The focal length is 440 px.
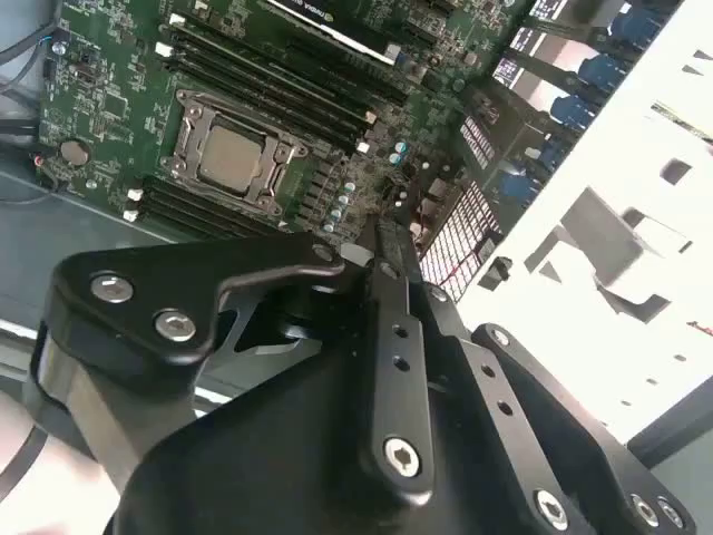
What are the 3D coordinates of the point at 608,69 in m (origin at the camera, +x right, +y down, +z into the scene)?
(0.104, -0.080, 0.179)

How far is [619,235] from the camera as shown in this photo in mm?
260

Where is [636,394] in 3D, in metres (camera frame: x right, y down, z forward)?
(0.320, 0.147, 0.495)

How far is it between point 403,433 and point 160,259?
5.6cm

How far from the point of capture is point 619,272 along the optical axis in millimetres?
244

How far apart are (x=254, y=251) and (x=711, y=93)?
1.233ft

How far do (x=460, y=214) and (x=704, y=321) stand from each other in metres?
0.32

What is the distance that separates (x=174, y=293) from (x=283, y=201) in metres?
0.29

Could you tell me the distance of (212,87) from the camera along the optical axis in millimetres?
316

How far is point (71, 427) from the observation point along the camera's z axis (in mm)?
80

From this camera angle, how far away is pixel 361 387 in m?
0.07

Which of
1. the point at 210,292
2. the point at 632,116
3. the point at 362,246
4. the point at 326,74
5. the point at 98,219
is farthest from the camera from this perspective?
the point at 98,219

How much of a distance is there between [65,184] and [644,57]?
0.40 meters

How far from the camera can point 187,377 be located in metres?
0.07

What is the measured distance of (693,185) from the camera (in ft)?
1.13

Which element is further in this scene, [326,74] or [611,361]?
[611,361]

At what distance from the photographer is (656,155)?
343 millimetres

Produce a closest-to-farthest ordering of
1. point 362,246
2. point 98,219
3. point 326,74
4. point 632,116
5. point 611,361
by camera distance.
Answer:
point 362,246 < point 632,116 < point 326,74 < point 98,219 < point 611,361

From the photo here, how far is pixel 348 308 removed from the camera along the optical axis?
0.12 metres

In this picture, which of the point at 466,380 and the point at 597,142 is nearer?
the point at 466,380

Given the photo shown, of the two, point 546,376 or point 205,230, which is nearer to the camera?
point 546,376

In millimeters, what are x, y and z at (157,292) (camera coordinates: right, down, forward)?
(-35, 5, 78)

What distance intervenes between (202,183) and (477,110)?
215 millimetres
